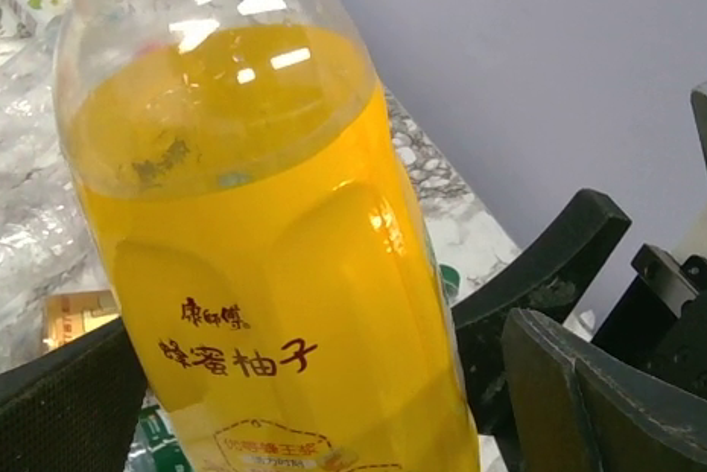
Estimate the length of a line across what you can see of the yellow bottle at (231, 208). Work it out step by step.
True size ≈ 4.9 cm
Edges: (101, 253), (394, 153)
Size in the image = sqrt((394 - 101)^2 + (253 - 153)^2) = 310 px
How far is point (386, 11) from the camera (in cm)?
74.0
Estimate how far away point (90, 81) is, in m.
0.088
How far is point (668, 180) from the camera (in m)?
0.625
